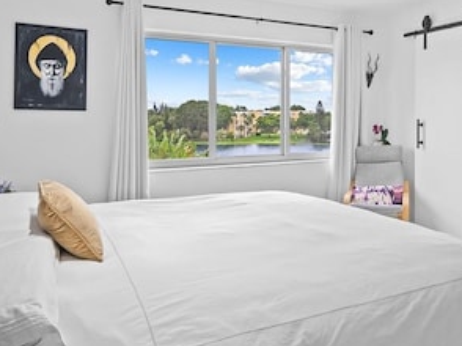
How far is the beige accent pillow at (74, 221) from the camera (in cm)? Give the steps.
Endpoints: (38, 189), (104, 257)
Actual size: about 36.8 cm
Size in pixels = sqrt((104 - 38)^2 + (257 - 189)^2) = 95 px
Focal length: about 470 px
Distance from the camera = focal length * actual size / size in pixels = 470 * 36.8 / 95 = 182.1 cm
